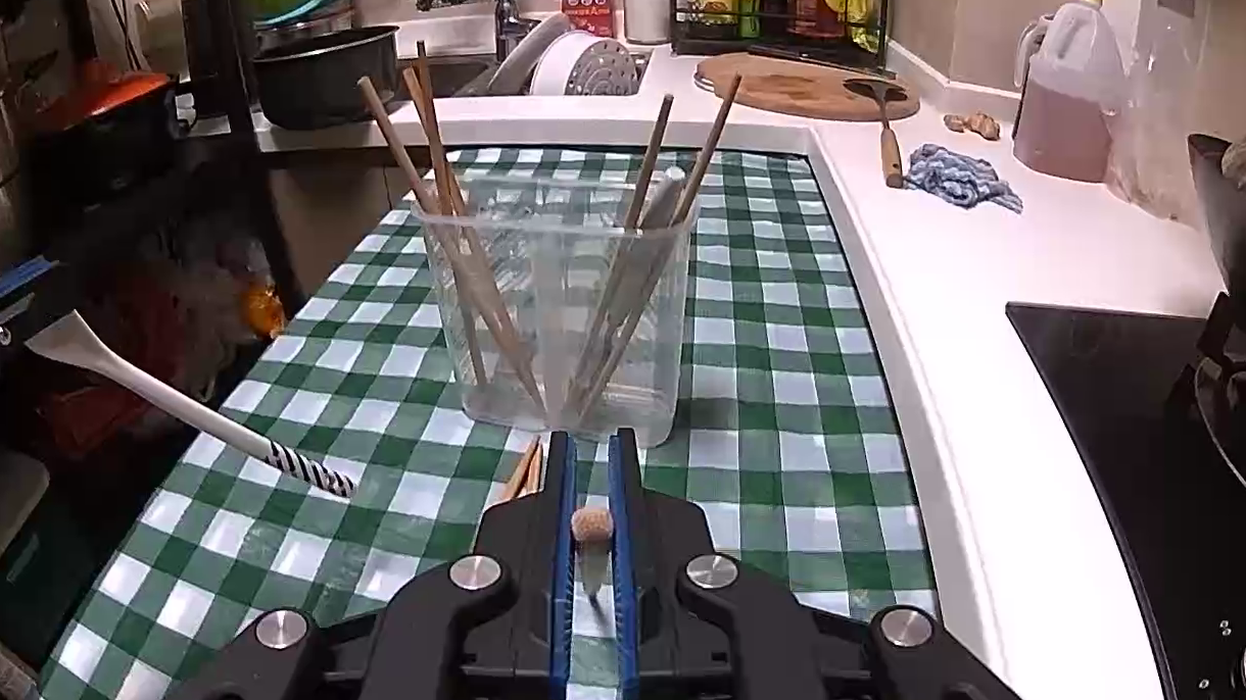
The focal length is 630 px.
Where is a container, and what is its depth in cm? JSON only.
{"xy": [553, 246], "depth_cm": 32.5}
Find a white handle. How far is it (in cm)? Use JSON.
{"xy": [70, 343], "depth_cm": 16.3}
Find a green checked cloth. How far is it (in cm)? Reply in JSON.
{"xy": [785, 444], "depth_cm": 38.0}
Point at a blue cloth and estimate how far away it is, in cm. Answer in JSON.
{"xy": [967, 182], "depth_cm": 54.5}
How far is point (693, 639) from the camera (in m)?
0.07
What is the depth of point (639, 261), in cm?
32.0
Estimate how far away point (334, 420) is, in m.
0.41
